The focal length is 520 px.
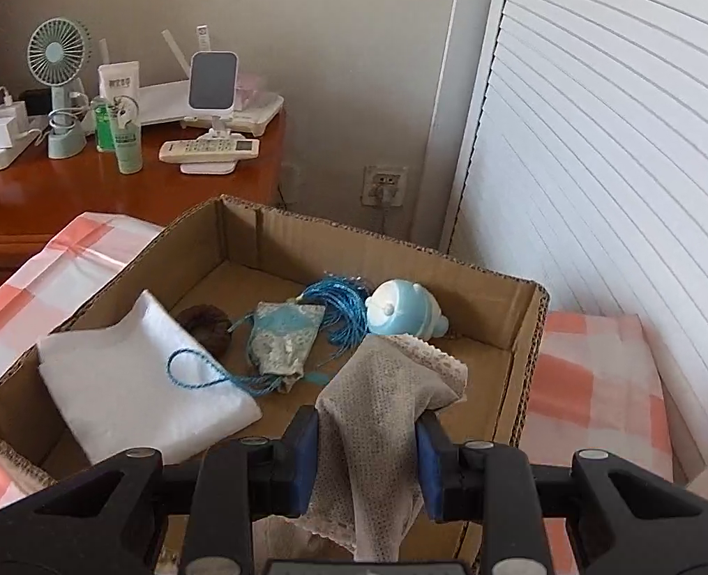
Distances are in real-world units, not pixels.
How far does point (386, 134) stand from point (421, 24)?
0.743ft

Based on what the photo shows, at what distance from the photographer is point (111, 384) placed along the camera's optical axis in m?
0.269

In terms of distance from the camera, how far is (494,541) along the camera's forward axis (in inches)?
2.45

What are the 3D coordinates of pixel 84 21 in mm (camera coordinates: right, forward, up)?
(-474, 735, 468)

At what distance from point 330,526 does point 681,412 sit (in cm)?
35.7

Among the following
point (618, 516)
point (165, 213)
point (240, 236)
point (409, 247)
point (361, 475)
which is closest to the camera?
point (618, 516)

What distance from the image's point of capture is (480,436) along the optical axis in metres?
0.308

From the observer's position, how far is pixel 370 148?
97.6 centimetres

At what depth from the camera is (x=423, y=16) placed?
0.804 metres

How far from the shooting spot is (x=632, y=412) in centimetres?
34.0

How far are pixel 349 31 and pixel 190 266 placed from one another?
0.622 metres

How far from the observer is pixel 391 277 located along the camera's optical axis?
37.1cm

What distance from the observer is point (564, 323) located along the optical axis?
427mm

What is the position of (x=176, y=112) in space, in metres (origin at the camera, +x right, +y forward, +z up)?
(-0.274, 0.736, 0.270)

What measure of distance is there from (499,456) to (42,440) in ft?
0.910

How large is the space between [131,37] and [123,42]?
0.059ft

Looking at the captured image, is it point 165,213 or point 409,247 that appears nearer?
point 409,247

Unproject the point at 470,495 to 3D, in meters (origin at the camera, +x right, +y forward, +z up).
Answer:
(0.022, 0.091, -0.039)

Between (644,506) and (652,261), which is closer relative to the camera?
(644,506)

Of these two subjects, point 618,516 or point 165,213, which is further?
point 165,213

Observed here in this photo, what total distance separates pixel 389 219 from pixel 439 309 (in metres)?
0.746

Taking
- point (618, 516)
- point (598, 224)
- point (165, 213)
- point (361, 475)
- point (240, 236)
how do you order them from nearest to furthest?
point (618, 516)
point (361, 475)
point (240, 236)
point (598, 224)
point (165, 213)

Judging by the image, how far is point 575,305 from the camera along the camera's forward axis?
54.8cm
